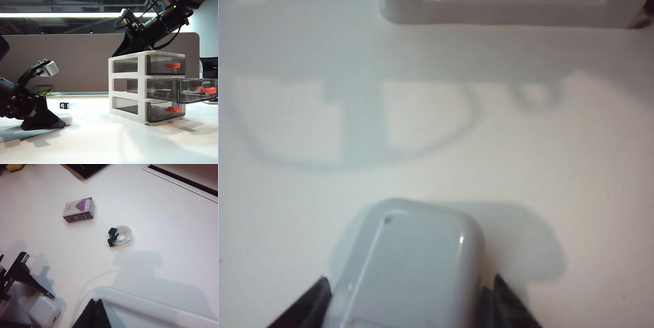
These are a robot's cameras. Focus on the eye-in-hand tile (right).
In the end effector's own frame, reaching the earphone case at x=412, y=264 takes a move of 0.1 cm to the right, 0.9 cm up and 0.1 cm forward.
